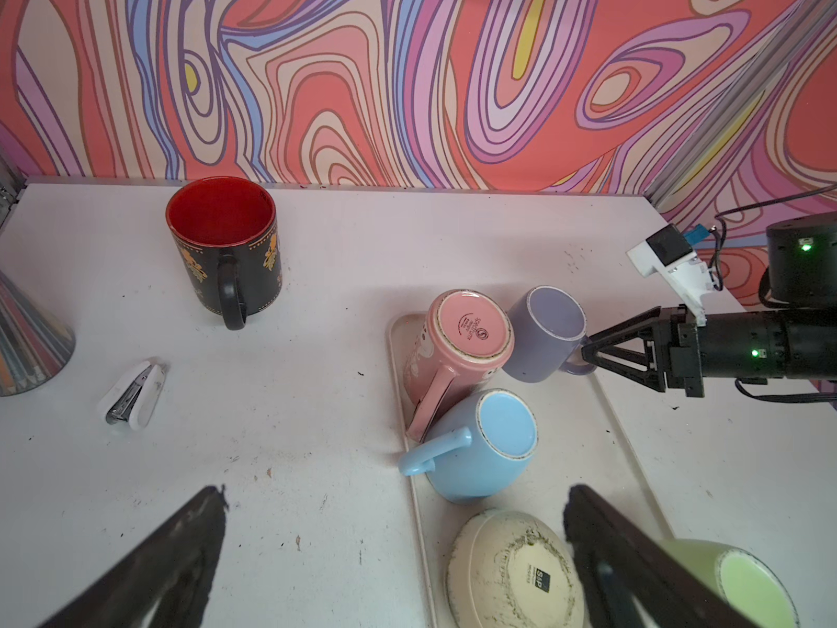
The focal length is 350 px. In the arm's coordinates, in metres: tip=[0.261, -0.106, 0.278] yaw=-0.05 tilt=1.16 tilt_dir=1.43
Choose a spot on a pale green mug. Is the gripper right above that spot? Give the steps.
Pale green mug: at (727, 568)
Spot straight below the gripper: (326, 585)
Error right in the image ≈ 0.290 m
Error up in the image ≈ 0.005 m
Image right, in the arm's axes = (cos(yaw), sin(yaw)) = (cos(-0.05), sin(-0.05)) = (0.999, -0.050)
Image up, in the arm's axes = (-sin(yaw), cos(yaw)) = (0.050, 0.999)
Move = error right × image right + error up × image up = 0.290 × (0.999, -0.050) + 0.005 × (0.050, 0.999) = (0.290, -0.010) m
Target = tip + move = (0.261, -0.106) + (0.290, -0.010) = (0.551, -0.116) m
Distance to move = √(0.290² + (-0.010)²) = 0.290 m
Lined up (within 0.02 m)? 0.290 ≥ 0.02, so no
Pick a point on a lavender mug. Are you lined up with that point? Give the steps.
Lavender mug: at (546, 315)
Spot straight below the gripper: (326, 585)
Error right in the image ≈ 0.225 m
Error up in the image ≈ 0.236 m
Image right, in the arm's axes = (cos(yaw), sin(yaw)) = (cos(-0.05), sin(-0.05)) = (0.999, -0.050)
Image up, in the arm's axes = (-sin(yaw), cos(yaw)) = (0.050, 0.999)
Move = error right × image right + error up × image up = 0.225 × (0.999, -0.050) + 0.236 × (0.050, 0.999) = (0.237, 0.225) m
Target = tip + move = (0.261, -0.106) + (0.237, 0.225) = (0.498, 0.119) m
Distance to move = √(0.237² + 0.225²) = 0.327 m
Lined up (within 0.02 m)? 0.327 ≥ 0.02, so no
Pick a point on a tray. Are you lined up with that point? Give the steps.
Tray: at (585, 452)
Spot straight below the gripper: (326, 585)
Error right in the image ≈ 0.283 m
Error up in the image ≈ 0.116 m
Image right, in the arm's axes = (cos(yaw), sin(yaw)) = (cos(-0.05), sin(-0.05)) = (0.999, -0.050)
Image up, in the arm's axes = (-sin(yaw), cos(yaw)) = (0.050, 0.999)
Move = error right × image right + error up × image up = 0.283 × (0.999, -0.050) + 0.116 × (0.050, 0.999) = (0.289, 0.102) m
Target = tip + move = (0.261, -0.106) + (0.289, 0.102) = (0.550, -0.004) m
Distance to move = √(0.289² + 0.102²) = 0.306 m
Lined up (within 0.02 m)? 0.306 ≥ 0.02, so no
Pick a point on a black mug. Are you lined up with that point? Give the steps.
Black mug: at (222, 212)
Spot straight below the gripper: (326, 585)
Error right in the image ≈ -0.164 m
Error up in the image ≈ 0.327 m
Image right, in the arm's axes = (cos(yaw), sin(yaw)) = (cos(-0.05), sin(-0.05)) = (0.999, -0.050)
Image up, in the arm's axes = (-sin(yaw), cos(yaw)) = (0.050, 0.999)
Move = error right × image right + error up × image up = -0.164 × (0.999, -0.050) + 0.327 × (0.050, 0.999) = (-0.147, 0.335) m
Target = tip + move = (0.261, -0.106) + (-0.147, 0.335) = (0.114, 0.229) m
Distance to move = √((-0.147)² + 0.335²) = 0.366 m
Lined up (within 0.02 m)? 0.366 ≥ 0.02, so no
